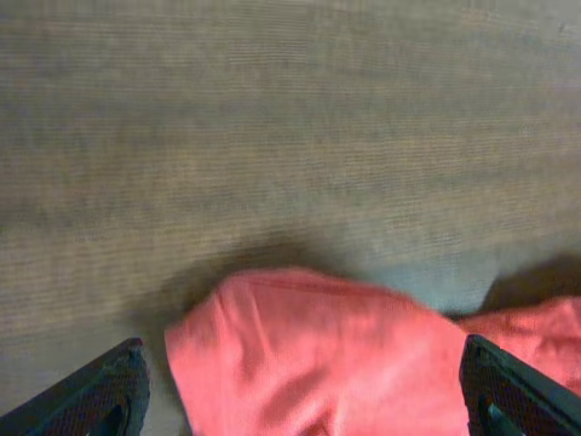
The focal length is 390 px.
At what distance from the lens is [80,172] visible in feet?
0.47

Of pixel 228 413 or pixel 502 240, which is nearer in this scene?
pixel 228 413

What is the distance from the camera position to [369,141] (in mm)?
184

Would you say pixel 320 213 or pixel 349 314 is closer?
pixel 349 314

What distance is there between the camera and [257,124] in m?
0.17

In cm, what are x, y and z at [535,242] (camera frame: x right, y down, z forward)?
(14.0, 1.4, 21.7)

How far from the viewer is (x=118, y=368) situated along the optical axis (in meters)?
0.08

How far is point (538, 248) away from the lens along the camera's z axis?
0.713ft

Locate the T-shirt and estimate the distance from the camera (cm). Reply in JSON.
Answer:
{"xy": [318, 365], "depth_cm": 14.4}

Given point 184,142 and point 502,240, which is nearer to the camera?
point 184,142

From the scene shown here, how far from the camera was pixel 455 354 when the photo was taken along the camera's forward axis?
164mm

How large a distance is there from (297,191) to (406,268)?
0.07m

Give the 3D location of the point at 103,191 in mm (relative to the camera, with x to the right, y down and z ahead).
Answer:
(-68, -10, 146)

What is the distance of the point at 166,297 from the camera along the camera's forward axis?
152 millimetres

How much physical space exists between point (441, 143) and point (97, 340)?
17.6 centimetres

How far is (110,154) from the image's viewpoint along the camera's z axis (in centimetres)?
14.8

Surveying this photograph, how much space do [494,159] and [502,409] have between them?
6.57 inches

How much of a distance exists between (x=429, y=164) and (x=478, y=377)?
0.424 ft
